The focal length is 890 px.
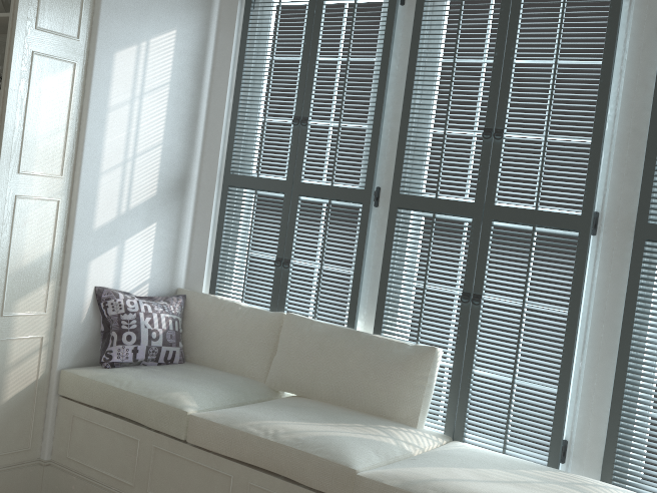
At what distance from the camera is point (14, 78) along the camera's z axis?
11.6 ft

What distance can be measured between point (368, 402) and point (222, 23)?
2046 millimetres

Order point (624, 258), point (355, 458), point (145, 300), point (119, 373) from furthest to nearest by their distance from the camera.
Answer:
point (145, 300) → point (119, 373) → point (624, 258) → point (355, 458)

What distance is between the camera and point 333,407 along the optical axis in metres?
3.79

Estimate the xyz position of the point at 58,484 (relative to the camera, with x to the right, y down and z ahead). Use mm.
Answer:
(-1201, 1059, 3912)

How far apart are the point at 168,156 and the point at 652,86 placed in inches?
86.4

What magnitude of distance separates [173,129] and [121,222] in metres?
0.55

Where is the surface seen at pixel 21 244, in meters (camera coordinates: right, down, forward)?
(-1.31, 0.00, 3.69)

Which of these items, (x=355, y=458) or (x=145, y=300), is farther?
(x=145, y=300)

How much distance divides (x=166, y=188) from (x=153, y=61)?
626 mm

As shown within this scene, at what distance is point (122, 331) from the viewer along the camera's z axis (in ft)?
13.2

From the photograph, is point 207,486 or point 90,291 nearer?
point 207,486

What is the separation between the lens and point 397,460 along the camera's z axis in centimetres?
333

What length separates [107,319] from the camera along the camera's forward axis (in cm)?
405

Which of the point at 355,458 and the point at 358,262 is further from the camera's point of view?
the point at 358,262

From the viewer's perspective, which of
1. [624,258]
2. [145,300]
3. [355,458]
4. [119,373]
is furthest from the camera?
[145,300]

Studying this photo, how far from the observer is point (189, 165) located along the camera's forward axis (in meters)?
4.45

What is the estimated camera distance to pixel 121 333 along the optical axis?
401cm

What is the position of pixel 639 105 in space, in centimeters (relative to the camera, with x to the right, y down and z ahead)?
(115, -53, 339)

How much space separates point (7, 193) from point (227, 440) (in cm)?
136

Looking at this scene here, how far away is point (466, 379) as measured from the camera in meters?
3.69

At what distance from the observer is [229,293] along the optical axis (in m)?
4.37

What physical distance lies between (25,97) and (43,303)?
903 millimetres
